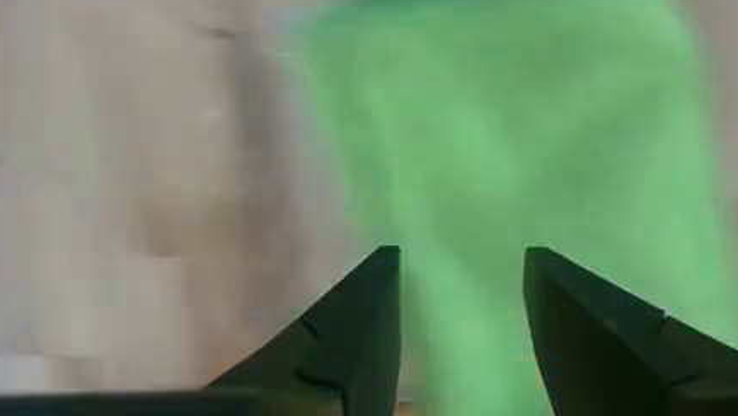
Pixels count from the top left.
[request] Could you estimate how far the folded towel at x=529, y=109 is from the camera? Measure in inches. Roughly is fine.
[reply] Approximately 6 inches
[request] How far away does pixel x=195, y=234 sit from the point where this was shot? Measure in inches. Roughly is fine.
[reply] Approximately 9 inches
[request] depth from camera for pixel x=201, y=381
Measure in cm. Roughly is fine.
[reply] Approximately 25 centimetres
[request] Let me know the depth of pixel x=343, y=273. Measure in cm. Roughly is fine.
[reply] Approximately 22 centimetres
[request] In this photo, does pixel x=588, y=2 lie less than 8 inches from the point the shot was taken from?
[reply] Yep
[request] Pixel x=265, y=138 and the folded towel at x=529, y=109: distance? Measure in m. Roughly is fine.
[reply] Approximately 0.10 metres
